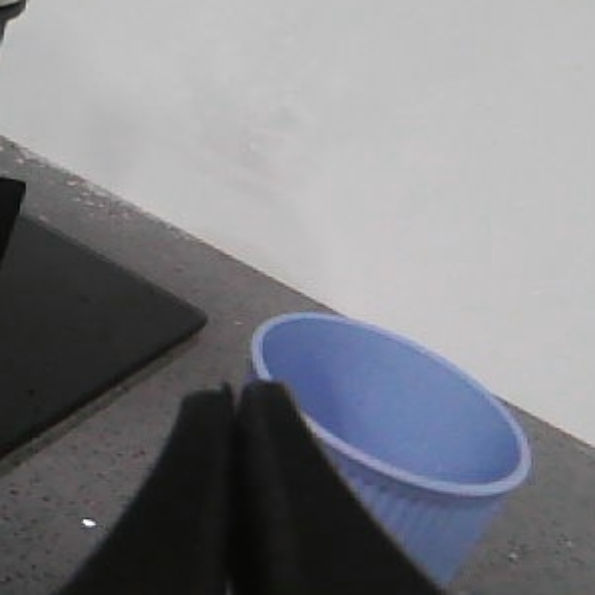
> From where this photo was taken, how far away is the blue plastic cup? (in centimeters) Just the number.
32.2
